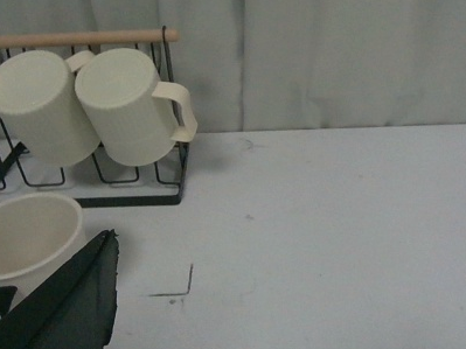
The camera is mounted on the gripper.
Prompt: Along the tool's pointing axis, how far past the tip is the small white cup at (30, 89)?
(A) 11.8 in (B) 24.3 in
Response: A

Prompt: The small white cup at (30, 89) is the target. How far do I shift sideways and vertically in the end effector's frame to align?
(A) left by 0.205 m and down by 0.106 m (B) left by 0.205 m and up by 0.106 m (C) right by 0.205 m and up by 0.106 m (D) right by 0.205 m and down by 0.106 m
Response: A

